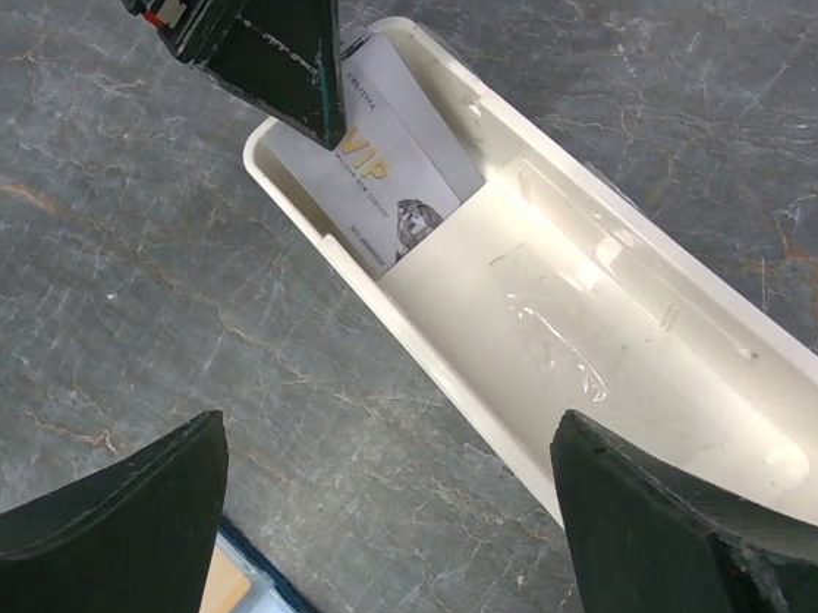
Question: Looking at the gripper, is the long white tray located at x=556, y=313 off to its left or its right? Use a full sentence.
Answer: Relative to my fingers, the long white tray is on my right.

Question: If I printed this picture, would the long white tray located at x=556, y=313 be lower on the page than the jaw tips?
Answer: No.

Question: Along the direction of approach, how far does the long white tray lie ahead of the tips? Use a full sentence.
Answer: For the fingertips to be even with the long white tray, the arm must advance 11.2cm.

